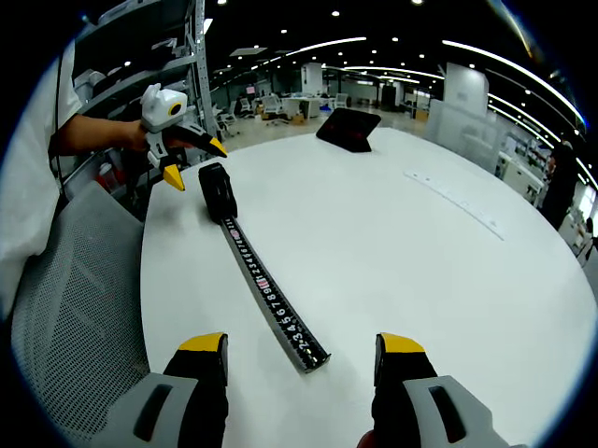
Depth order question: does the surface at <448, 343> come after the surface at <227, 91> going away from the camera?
no

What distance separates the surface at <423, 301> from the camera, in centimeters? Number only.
18.8

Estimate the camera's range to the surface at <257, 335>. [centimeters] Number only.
17.0

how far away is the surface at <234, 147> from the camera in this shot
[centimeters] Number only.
266.8

